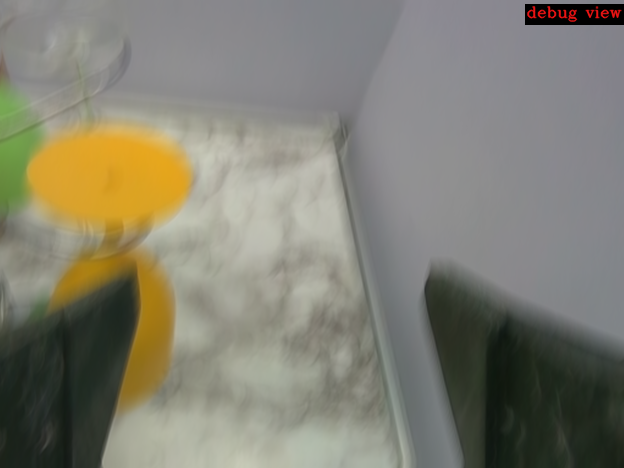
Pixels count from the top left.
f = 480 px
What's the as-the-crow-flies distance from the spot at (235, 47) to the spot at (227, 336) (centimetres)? roughly 39.0 cm
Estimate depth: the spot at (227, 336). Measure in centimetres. The depth is 55.0 cm.
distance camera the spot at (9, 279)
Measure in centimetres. Somewhere near 51.7 cm.
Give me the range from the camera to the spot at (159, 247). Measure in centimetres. Close to 58.8 cm.
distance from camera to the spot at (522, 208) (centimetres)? Somewhere near 42.5 cm.
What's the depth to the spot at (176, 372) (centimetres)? The spot at (176, 372) sits about 51.4 cm away.
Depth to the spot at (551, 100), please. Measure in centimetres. Depth: 39.4 cm.
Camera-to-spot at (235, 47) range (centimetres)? Close to 65.6 cm.
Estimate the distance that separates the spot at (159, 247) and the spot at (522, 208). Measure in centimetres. Roughly 40.9 cm.
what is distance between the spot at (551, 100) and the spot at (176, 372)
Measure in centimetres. Approximately 44.5 cm.
